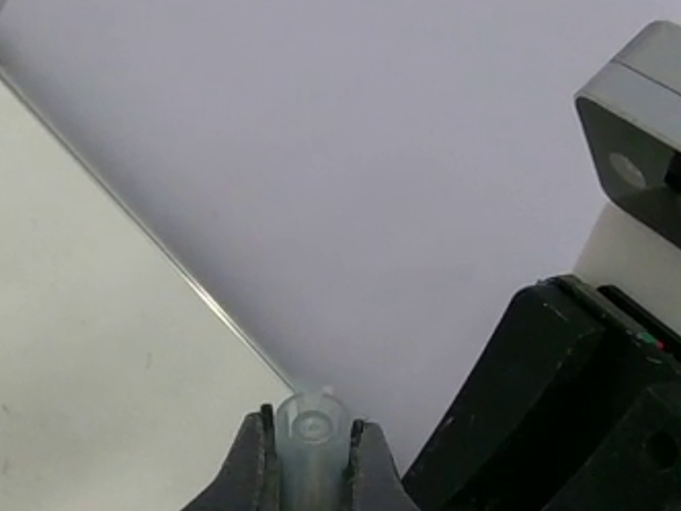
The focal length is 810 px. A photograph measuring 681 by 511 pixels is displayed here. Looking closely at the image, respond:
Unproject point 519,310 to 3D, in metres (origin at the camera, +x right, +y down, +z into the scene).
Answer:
(0.042, 0.013, 0.185)

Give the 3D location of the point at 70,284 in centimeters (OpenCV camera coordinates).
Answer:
(-23.4, 2.6, 70.2)

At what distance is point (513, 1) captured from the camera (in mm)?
699

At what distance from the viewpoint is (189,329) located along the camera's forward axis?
2.538 feet

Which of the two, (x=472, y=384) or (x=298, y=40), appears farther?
(x=298, y=40)

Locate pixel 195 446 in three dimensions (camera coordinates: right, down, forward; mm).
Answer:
(-124, 164, 680)

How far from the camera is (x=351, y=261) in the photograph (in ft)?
2.69

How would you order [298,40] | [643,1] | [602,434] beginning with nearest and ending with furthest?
[602,434] < [643,1] < [298,40]

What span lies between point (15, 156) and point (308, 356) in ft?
1.15

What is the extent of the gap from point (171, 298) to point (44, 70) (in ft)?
0.94

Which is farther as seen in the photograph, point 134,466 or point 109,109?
point 109,109

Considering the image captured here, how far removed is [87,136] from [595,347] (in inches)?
30.64

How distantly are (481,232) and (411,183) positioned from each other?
8.1cm

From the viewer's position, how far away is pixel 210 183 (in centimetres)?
84.3

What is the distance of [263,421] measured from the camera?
0.440 ft

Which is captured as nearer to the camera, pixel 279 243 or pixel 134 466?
pixel 134 466

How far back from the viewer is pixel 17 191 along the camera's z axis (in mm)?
729

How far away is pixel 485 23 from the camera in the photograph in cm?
71.1

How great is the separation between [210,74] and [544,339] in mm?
679

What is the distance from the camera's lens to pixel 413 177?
0.77 m

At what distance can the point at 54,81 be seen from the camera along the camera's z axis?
0.86 meters

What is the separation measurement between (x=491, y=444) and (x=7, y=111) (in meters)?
0.73

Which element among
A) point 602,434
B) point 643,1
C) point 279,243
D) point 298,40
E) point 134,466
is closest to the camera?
point 602,434
